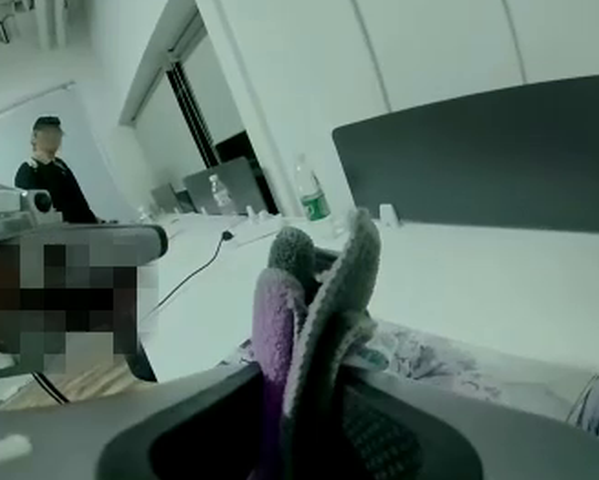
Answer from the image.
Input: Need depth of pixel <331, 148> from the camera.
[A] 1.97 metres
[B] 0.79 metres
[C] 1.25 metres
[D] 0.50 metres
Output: B
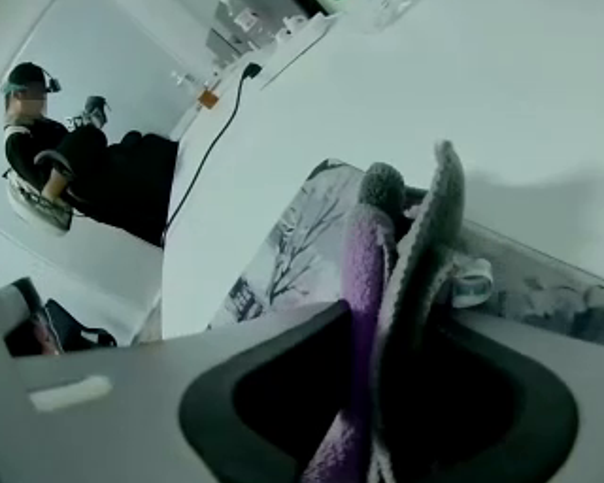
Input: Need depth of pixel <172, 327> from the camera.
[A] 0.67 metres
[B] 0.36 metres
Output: B
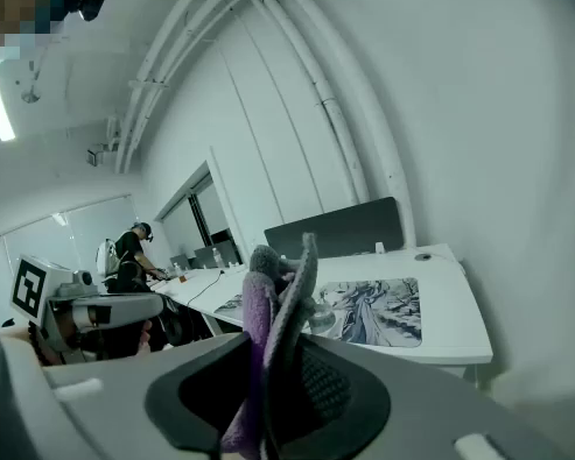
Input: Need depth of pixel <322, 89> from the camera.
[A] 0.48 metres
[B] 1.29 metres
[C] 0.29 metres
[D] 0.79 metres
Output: D
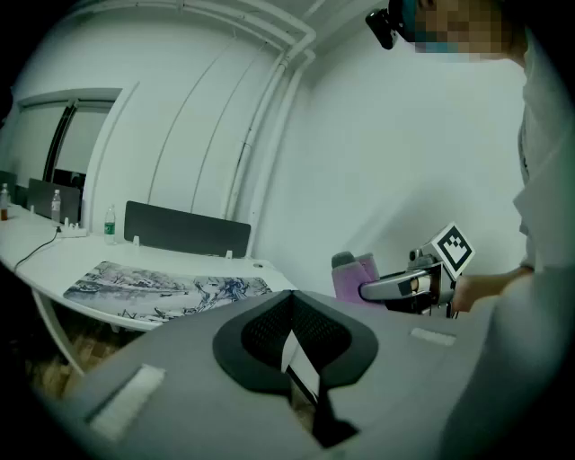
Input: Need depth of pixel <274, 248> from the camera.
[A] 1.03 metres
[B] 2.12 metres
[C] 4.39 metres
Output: A
